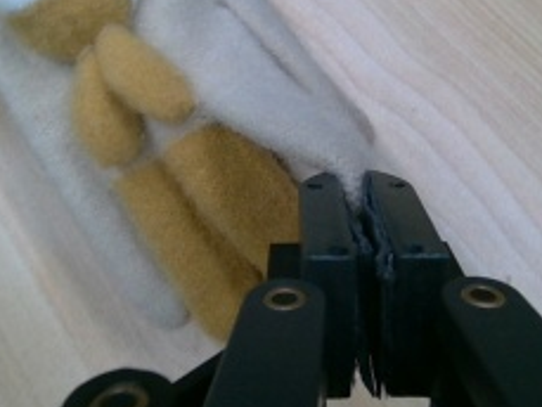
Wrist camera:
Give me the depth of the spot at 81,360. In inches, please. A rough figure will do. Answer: 7 inches
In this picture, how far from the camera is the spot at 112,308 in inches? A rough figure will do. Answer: 8 inches
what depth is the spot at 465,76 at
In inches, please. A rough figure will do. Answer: 8 inches
